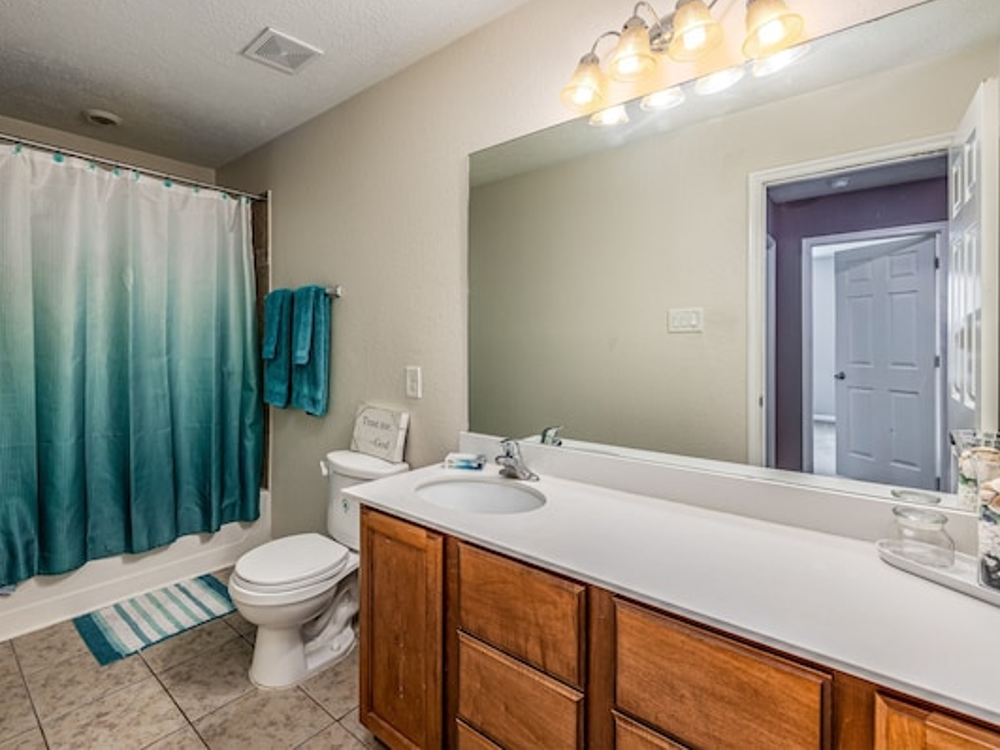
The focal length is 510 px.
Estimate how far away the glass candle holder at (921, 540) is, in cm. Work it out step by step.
Edges: (887, 544), (954, 544)
Real size: about 13.2 cm
Size in pixels = 954 - 887 = 67 px
Distance from the camera = focal length * real size / size in pixels = 510 * 13.2 / 67 = 100.5 cm
